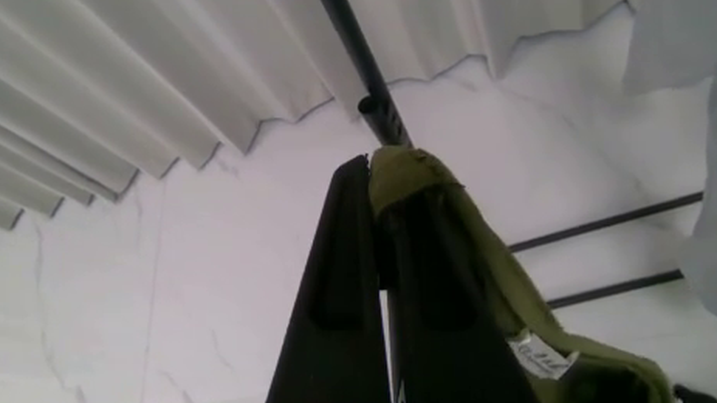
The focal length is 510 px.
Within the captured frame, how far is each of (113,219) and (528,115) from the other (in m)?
1.401

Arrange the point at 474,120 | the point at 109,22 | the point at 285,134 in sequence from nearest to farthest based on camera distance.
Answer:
the point at 109,22
the point at 474,120
the point at 285,134

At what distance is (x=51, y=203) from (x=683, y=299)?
6.464 feet

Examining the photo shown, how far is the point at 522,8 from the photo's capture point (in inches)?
51.50

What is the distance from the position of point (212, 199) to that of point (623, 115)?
1185 mm

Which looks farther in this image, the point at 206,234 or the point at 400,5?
the point at 206,234

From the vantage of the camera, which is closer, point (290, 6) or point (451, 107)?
point (290, 6)

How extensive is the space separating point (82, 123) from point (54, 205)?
22.25 inches

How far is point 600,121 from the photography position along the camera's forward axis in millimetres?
1253

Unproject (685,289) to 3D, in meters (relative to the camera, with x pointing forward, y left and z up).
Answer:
(1.035, -0.649, -0.174)

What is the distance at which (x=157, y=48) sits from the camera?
124.2 centimetres

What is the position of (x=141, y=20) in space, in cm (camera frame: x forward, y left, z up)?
(117.4, 52.8, 44.0)

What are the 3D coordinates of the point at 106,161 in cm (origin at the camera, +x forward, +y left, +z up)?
(162.7, 84.7, 13.3)

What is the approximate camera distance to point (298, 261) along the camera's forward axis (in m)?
1.371

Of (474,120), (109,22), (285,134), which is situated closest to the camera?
(109,22)

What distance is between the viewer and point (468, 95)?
4.674ft

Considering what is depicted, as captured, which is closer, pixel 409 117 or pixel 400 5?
pixel 400 5

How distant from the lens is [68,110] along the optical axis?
4.532 feet

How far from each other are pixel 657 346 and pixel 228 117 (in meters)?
1.235

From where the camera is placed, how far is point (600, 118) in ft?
4.123

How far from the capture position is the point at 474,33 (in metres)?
1.351

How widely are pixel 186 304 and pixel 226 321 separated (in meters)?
0.161

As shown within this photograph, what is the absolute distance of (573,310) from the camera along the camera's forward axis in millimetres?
1094
